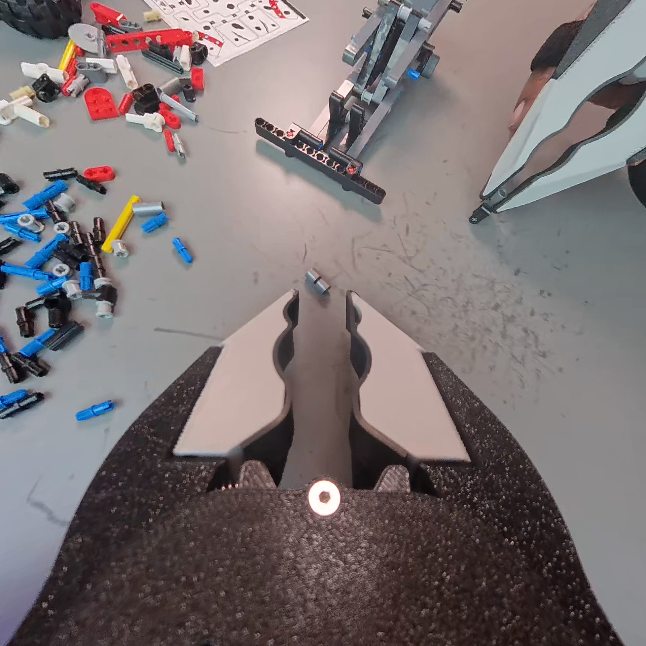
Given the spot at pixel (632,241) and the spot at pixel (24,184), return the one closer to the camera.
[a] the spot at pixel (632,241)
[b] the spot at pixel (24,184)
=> [b] the spot at pixel (24,184)
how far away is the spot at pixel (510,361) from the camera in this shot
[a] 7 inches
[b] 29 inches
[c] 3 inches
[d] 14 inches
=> [a] 7 inches
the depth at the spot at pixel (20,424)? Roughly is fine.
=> 5 inches.
